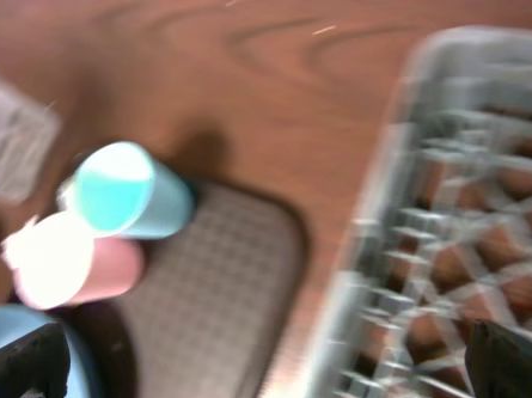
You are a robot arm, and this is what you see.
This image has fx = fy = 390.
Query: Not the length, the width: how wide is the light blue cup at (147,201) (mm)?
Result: 96 mm
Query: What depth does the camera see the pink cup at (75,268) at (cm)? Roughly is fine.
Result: 32 cm
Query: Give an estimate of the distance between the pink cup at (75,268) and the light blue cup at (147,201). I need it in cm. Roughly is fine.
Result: 8 cm
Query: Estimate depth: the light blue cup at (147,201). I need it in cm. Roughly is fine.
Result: 31 cm
